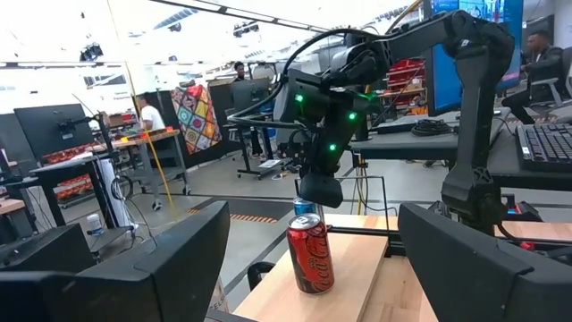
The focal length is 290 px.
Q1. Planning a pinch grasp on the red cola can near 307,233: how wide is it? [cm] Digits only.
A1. 6.2

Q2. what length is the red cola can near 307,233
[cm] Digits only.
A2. 13.2

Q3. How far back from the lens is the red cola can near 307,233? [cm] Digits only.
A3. 45.1

